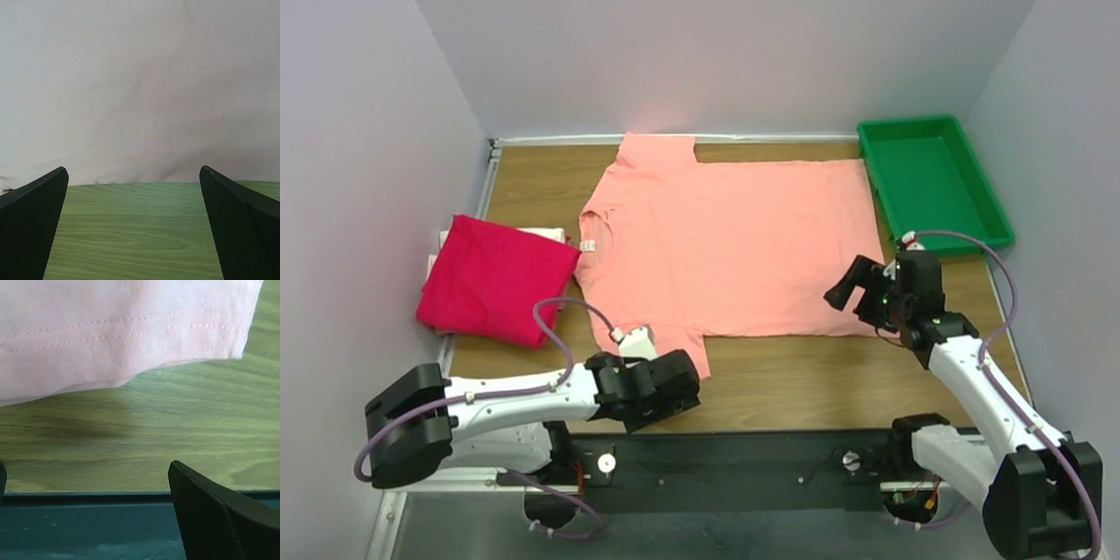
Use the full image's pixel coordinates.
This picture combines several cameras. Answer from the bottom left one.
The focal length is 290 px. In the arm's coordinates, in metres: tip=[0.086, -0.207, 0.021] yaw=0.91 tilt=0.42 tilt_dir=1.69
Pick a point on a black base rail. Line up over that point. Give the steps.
Black base rail: pixel (95, 548)
Going straight down, the gripper lands at: (77, 452)
Error right in the image ≈ 0.010 m
Error up in the image ≈ -0.089 m
Image right, in the arm's axes = (cos(yaw), sin(yaw)) = (cos(0.91), sin(0.91)) = (0.614, 0.790)
Image up, in the arm's axes = (-sin(yaw), cos(yaw)) = (-0.790, 0.614)
Move = error right · image right + error up · image up = 0.010 · (0.614, 0.790) + (-0.089) · (-0.790, 0.614) = (0.076, -0.047) m
Goal = tip + move = (0.086, -0.207) + (0.076, -0.047) = (0.162, -0.254) m
Distance to move = √(0.076² + (-0.047)²) = 0.089 m
Lined up already (within 0.02 m)? 0.089 ≥ 0.02, so no
